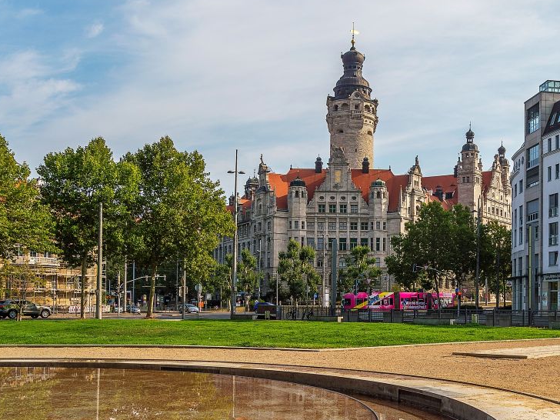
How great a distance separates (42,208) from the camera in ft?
174

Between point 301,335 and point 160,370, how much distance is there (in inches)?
537

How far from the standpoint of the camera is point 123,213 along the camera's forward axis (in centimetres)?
5723

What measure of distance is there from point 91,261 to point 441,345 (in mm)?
40152

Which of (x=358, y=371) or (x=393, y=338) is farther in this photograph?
(x=393, y=338)

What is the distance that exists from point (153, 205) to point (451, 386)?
46.4 meters

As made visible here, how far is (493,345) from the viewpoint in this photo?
28184 millimetres

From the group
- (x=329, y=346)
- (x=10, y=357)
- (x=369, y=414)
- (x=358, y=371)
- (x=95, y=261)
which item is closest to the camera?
(x=369, y=414)

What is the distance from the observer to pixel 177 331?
1342 inches

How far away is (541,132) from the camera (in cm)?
7918

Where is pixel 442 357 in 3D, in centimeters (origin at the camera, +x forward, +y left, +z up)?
(2280, -481, -436)

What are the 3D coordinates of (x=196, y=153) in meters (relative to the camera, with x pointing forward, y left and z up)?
(63.31, 6.77, 4.59)

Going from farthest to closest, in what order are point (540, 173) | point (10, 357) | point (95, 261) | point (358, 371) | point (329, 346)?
1. point (540, 173)
2. point (95, 261)
3. point (329, 346)
4. point (10, 357)
5. point (358, 371)

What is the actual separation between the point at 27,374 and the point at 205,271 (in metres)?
43.5

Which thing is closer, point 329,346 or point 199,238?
point 329,346

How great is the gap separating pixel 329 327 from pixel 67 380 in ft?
80.8

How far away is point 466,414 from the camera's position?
12.5 m

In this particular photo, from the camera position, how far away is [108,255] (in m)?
59.4

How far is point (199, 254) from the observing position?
60532 mm

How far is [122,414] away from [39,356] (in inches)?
455

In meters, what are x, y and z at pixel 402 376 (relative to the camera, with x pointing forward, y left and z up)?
(17.19, -2.73, -3.71)

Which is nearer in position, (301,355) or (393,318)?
(301,355)

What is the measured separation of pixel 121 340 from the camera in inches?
1187
